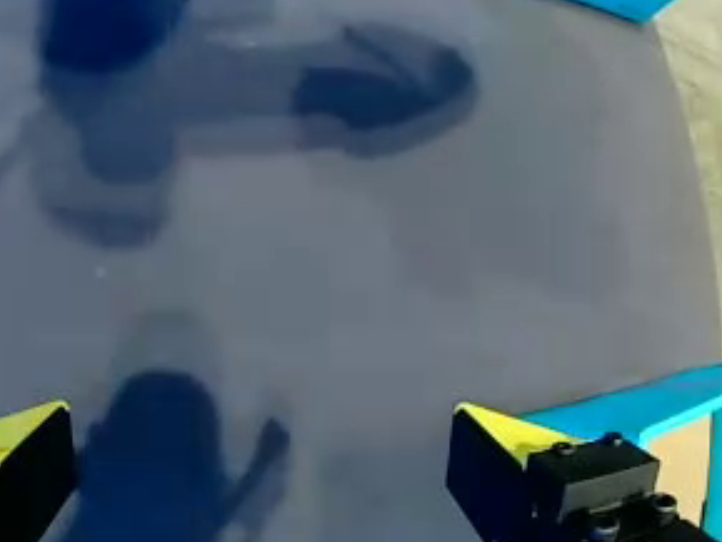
camera-to-surface at (196, 370) distance (centimeters) = 32
proximity winner the surface at (91, 485) vs the surface at (361, 18) = surface at (91, 485)
est. distance the surface at (530, 353) to the surface at (91, 485) (centimeters) = 33
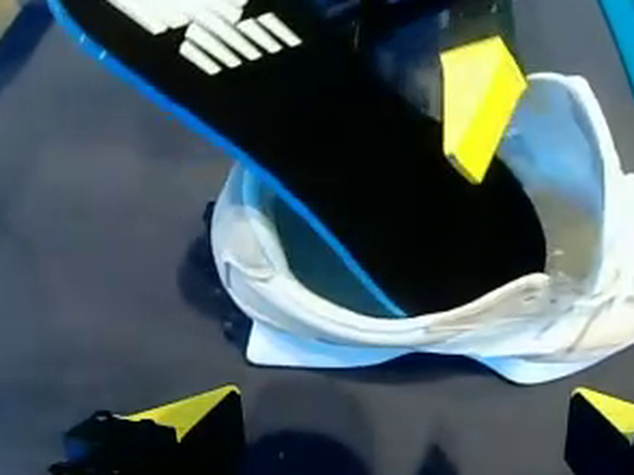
camera-to-shoe at (572, 295) distance (centimeters) = 15
proximity winner the insole at (274, 91) vs the surface at (293, 443) = insole at (274, 91)
est. distance the insole at (274, 91) to the shoe at (572, 295) (centimeters) = 13
